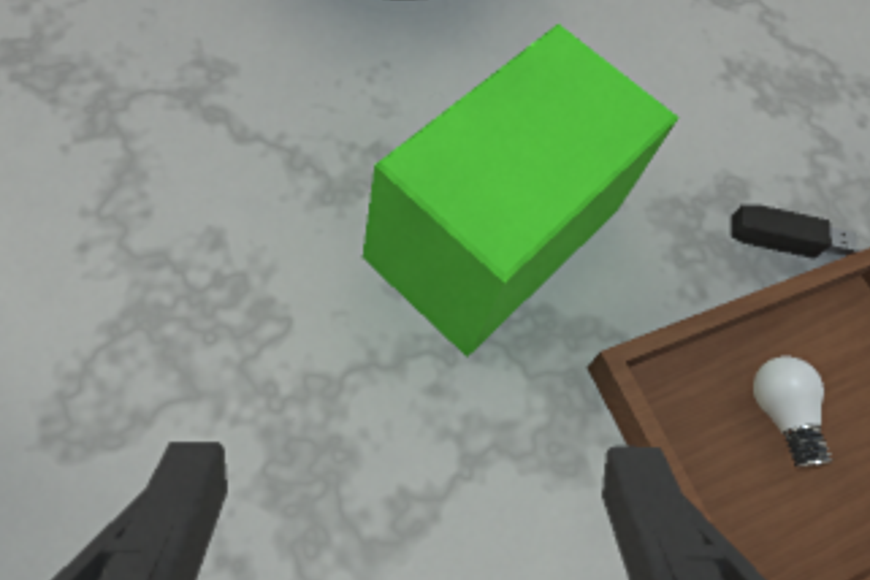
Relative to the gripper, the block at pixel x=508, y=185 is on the right.
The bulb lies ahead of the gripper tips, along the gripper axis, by 111 millimetres.
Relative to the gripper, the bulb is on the right.
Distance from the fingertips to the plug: 219 millimetres.
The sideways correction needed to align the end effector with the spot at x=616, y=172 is 59 millimetres right.
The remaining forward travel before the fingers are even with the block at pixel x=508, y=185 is 112 millimetres.
